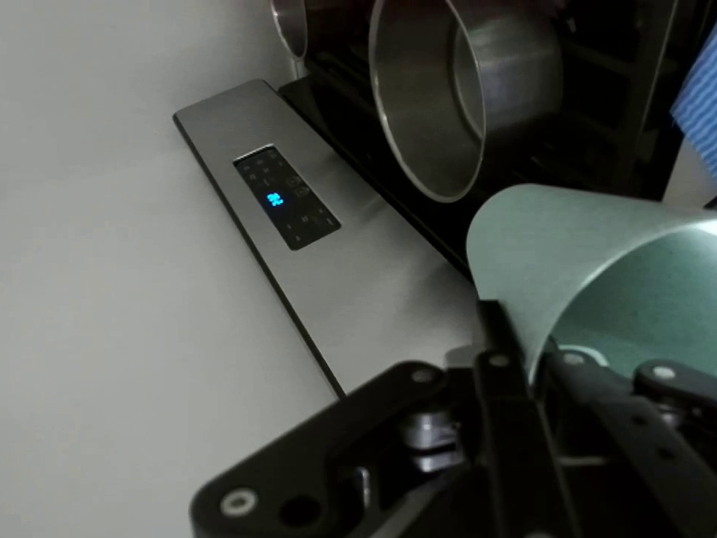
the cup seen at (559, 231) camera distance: 15.6 cm.
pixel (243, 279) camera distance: 76.0 cm.
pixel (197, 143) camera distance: 98.7 cm.
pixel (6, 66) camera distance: 95.6 cm.
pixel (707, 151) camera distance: 37.6 cm.
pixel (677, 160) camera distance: 41.7 cm.
